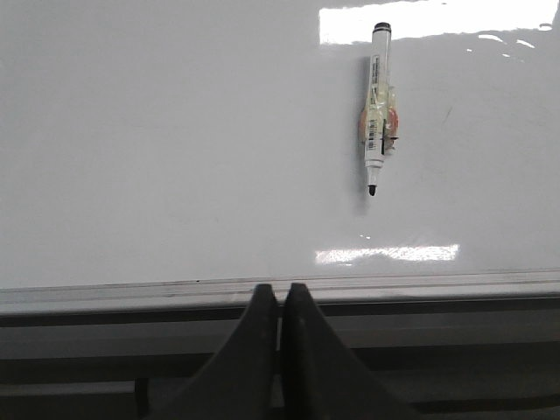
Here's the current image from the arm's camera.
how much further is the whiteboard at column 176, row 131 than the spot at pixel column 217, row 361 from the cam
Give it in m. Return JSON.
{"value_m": 0.273}
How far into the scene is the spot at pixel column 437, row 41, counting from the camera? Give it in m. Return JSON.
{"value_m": 0.366}
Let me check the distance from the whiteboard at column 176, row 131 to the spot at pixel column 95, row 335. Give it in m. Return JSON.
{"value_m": 0.164}
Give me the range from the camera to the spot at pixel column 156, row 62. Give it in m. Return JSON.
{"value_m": 0.364}
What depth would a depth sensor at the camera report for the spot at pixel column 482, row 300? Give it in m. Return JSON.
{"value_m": 0.321}
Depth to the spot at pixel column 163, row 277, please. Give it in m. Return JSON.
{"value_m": 0.322}
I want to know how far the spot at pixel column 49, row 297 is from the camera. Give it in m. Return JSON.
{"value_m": 0.318}
